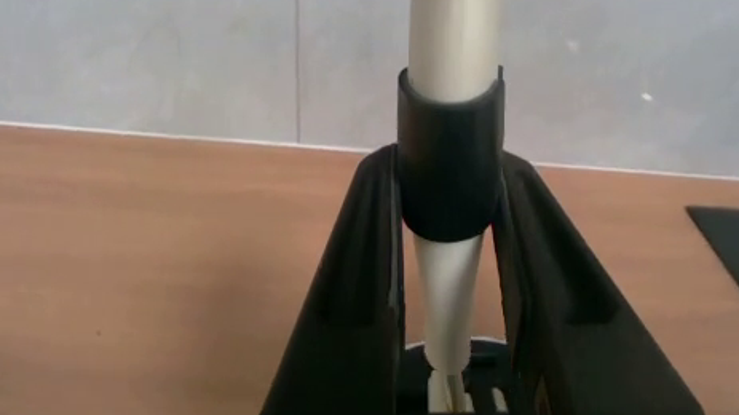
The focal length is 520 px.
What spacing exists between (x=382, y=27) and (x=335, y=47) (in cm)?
6.2

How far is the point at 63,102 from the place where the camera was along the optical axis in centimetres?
68.4

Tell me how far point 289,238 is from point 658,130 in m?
0.549

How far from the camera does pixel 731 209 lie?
2.258 feet

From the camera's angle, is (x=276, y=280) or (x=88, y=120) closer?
(x=276, y=280)

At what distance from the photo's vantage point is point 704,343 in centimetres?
51.1

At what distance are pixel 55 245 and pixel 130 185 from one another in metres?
0.102

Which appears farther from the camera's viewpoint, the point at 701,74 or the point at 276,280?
the point at 701,74

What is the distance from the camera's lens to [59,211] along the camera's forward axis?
543 mm

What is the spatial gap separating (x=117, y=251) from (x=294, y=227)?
0.170 m

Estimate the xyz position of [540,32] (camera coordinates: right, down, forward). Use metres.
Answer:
(0.212, -0.217, 0.620)

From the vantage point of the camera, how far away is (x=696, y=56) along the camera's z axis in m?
0.642

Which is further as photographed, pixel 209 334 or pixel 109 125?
pixel 109 125

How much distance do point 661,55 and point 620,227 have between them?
232 millimetres

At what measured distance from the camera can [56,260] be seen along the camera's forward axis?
496mm

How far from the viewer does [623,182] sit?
71.3cm

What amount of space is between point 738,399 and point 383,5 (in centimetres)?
55.0

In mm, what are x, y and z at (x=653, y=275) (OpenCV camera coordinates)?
(333, 79, 584)

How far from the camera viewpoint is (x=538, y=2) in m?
0.594

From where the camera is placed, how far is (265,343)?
1.487 ft

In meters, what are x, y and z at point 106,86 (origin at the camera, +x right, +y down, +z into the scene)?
(-0.332, -0.154, 0.675)
